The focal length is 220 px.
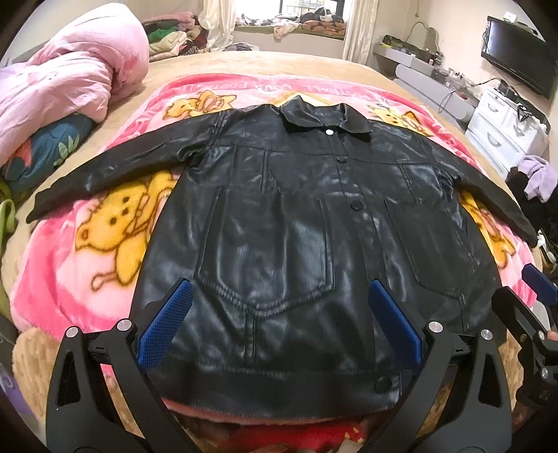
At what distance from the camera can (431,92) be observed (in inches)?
50.86

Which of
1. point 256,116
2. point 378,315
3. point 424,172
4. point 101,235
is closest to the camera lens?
point 378,315

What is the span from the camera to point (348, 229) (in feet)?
0.766

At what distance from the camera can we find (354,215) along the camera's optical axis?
0.824 feet

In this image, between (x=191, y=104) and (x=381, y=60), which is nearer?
(x=191, y=104)

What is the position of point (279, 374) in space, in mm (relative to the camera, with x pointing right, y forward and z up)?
(1, 138, -119)

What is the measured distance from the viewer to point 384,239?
0.755 ft

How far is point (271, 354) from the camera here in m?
0.147

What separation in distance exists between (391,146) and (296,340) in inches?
15.81

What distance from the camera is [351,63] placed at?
4.130 feet

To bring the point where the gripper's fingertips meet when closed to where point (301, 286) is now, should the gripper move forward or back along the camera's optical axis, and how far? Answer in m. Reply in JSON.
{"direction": "forward", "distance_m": 0.054}

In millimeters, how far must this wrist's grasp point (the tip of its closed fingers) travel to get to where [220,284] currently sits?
73

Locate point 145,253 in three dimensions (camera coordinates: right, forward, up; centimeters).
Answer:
(-13.3, 18.4, -3.2)

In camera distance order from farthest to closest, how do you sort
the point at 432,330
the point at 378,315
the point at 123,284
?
the point at 123,284, the point at 378,315, the point at 432,330

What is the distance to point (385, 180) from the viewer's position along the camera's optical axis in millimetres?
318

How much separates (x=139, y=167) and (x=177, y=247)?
175mm

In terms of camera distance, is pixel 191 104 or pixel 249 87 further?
pixel 249 87

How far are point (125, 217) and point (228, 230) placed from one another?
15.4 cm

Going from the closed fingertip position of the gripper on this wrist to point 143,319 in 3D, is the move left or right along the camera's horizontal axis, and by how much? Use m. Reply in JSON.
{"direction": "left", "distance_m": 0.057}

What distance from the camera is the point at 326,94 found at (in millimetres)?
581

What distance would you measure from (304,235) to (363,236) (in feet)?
0.226

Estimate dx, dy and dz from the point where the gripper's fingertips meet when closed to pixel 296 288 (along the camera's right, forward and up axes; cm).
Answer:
(1.6, 5.3, -2.4)

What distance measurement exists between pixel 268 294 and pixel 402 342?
126mm

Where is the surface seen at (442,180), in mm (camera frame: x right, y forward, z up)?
(308, 312, 78)

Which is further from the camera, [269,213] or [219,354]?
[269,213]

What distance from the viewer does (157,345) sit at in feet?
0.219

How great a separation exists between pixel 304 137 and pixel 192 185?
0.738ft
